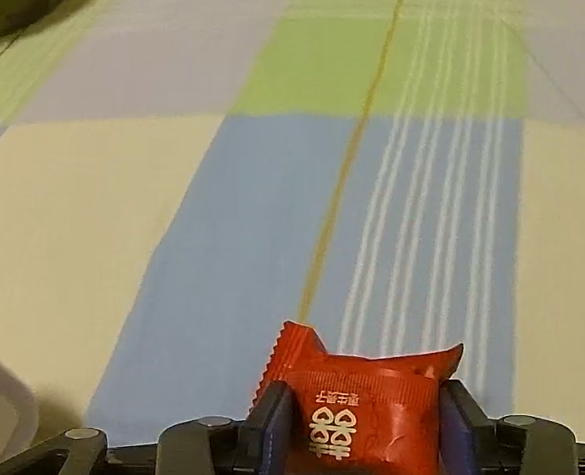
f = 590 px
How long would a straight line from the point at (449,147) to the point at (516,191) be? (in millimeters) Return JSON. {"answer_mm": 39}
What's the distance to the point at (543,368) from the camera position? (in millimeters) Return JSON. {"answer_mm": 188}
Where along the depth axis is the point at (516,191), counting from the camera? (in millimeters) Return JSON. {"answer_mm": 241}
